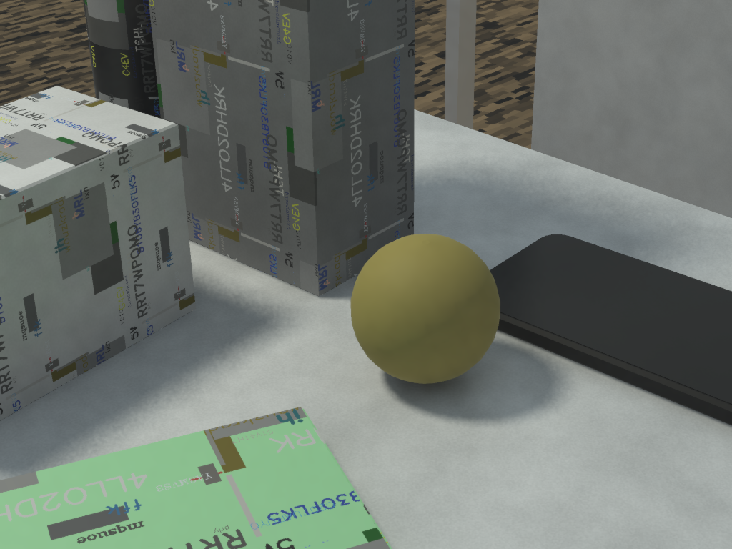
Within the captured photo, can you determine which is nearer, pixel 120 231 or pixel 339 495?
pixel 339 495

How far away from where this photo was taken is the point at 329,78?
0.473m

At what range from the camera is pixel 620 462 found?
41.1 cm

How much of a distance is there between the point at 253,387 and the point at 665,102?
1.890ft

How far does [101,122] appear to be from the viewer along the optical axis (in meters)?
0.465

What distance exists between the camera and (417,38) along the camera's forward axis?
3737mm

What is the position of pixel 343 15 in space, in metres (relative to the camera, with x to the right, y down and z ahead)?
(-0.009, -0.098, 0.468)

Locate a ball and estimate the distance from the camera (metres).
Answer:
[425,308], 0.421 metres

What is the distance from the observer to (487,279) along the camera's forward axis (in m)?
0.435

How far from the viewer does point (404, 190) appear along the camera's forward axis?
53.3 cm

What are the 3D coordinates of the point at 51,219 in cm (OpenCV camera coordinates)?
(-10.9, -1.9, 42.9)

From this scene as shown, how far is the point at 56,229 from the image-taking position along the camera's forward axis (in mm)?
432

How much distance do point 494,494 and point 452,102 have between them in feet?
6.812

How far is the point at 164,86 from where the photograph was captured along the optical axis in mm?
526

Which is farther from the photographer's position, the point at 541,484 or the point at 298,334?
the point at 298,334

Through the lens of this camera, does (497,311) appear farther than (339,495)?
Yes

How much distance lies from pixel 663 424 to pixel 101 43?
28.8 centimetres

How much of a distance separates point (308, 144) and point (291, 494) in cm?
15.5
